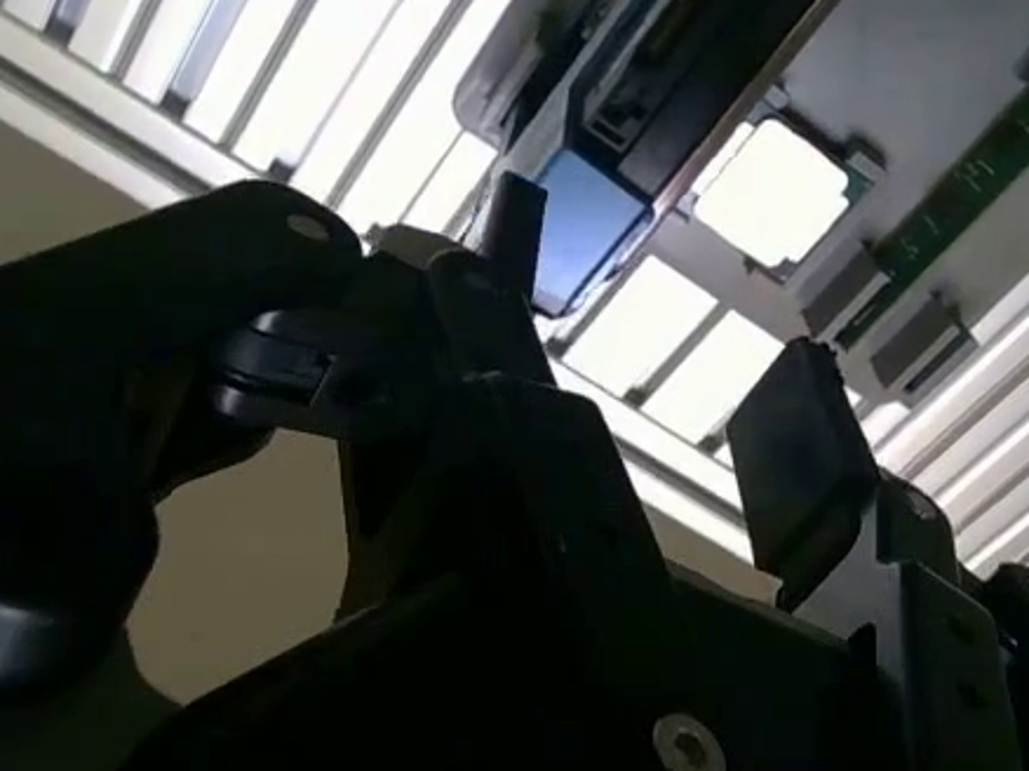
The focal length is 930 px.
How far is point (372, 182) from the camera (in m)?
0.331
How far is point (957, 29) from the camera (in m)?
0.294
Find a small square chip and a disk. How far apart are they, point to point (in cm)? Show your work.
Small square chip: pixel (771, 186), depth ≈ 30.8 cm
Disk: pixel (694, 27), depth ≈ 15.3 cm
Offset in the image plane ≈ 3.8 cm
Depth offset = 30.8 - 15.3 = 15.5 cm
Total distance = √(offset in the image plane² + depth offset²) = √(3.8² + 15.5²) = 16.0 cm
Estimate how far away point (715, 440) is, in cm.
39.0
